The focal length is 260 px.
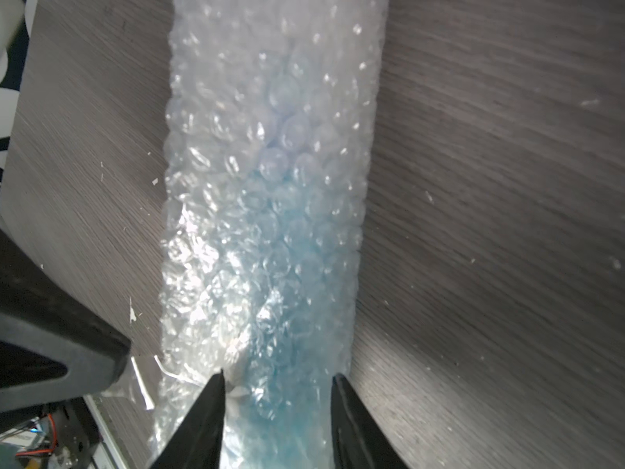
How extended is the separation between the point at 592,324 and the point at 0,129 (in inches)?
25.44

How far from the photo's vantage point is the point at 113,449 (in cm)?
22.2

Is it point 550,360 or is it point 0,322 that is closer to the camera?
point 0,322

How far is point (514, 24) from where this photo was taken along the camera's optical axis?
0.110m

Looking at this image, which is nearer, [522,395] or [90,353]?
[90,353]

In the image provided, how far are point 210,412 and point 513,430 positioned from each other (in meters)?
0.120

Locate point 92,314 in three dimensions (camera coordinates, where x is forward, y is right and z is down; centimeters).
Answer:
(8.8, -8.2, 2.8)

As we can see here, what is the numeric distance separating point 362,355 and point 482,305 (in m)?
0.057

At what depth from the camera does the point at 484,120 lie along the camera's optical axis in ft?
0.375

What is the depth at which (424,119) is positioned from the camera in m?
0.122

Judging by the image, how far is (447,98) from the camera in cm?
11.9

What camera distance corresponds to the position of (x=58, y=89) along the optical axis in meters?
0.259

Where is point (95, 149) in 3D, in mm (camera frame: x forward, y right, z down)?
(229, -209, -76)

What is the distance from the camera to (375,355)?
133 mm

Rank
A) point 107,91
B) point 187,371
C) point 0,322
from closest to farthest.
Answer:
point 0,322
point 187,371
point 107,91

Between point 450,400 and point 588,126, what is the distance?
0.110m

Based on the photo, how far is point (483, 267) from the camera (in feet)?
0.380
